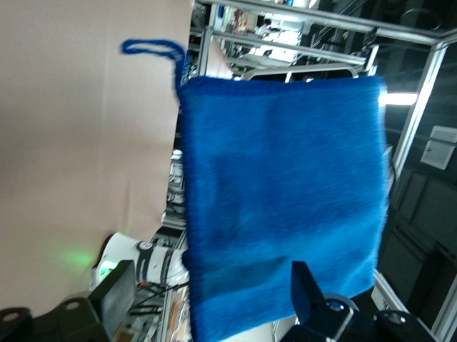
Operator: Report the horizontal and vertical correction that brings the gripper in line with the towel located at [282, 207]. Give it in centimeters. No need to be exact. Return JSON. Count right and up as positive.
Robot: {"right_cm": 4, "up_cm": 5}
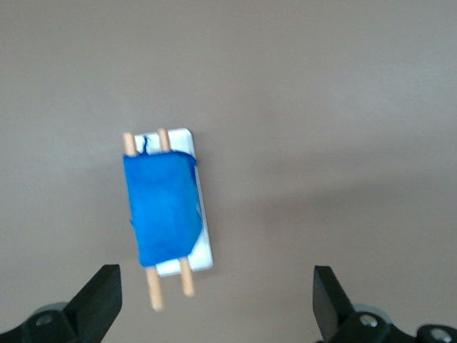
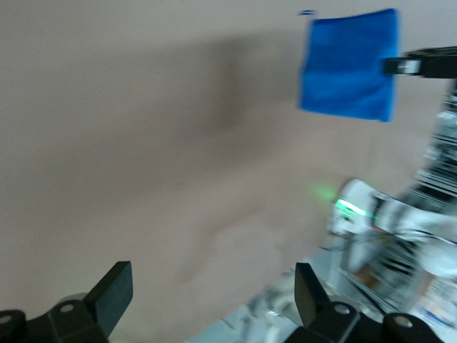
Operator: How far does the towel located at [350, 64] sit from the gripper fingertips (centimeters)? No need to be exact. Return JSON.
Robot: {"estimate_cm": 41}
